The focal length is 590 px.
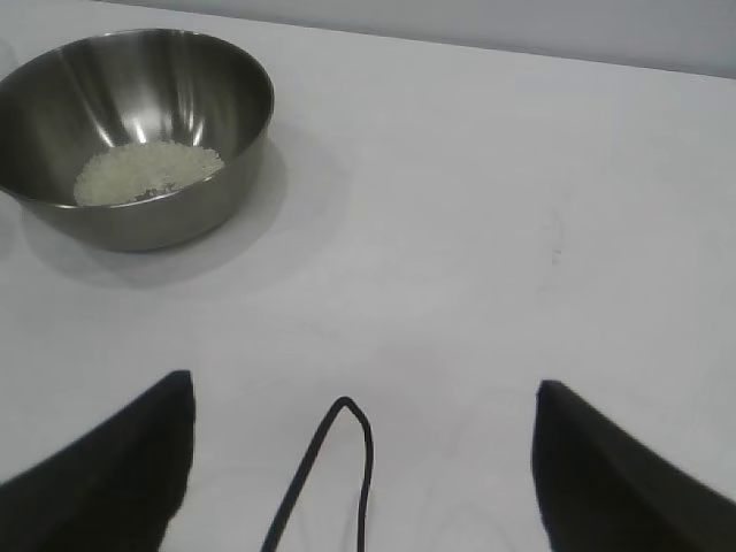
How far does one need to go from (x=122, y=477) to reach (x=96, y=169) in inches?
13.50

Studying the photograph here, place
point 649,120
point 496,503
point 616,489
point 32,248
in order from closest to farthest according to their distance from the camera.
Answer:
point 616,489, point 496,503, point 32,248, point 649,120

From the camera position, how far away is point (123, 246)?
323 millimetres

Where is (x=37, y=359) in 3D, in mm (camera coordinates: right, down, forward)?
(-169, 49, 301)

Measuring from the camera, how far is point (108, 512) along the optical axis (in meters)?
0.08

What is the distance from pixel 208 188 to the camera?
1.000 feet

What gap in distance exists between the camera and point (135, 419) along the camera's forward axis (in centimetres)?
9.7

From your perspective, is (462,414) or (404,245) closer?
(462,414)

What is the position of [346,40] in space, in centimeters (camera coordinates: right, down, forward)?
(-2.2, -19.4, 51.8)

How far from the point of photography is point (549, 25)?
20.81 inches

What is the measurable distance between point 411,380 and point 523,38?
0.38 m

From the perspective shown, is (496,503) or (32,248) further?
(32,248)

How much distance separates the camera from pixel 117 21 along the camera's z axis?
0.56 m

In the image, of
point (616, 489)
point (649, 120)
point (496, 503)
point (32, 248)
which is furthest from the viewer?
point (649, 120)

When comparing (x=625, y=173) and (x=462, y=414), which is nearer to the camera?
(x=462, y=414)

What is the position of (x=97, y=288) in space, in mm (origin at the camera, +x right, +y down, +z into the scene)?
(-153, 14, 331)

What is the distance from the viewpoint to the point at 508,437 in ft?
0.93

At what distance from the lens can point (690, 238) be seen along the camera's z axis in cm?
37.2

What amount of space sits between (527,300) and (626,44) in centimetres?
31.7

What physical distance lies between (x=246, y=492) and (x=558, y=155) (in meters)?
0.30

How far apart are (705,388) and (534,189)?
159mm

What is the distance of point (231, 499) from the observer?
260 mm

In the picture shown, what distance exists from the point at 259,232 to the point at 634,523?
0.30 metres
